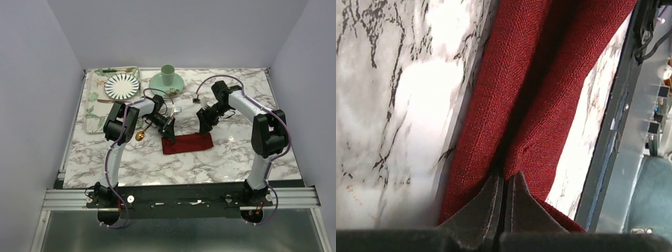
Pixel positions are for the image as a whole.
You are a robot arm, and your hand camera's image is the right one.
[request] Depth to the napkin near (535, 68), please. No need to be exact.
[reply] 144 millimeters
[request] What is the range offset of the spot at (474, 94) behind the spot at (362, 68)? No need to be exact.
[reply] 38 millimeters
[request] What distance separates the spot at (454, 92) from the camera? No need to be exact.
[reply] 118 millimeters
[request] distance from camera to the spot at (361, 165)? No need to be exact.
[reply] 90 millimeters
[request] What depth would a depth sensor at the camera report for the spot at (658, 75)? No need to be exact.
[reply] 725 millimeters
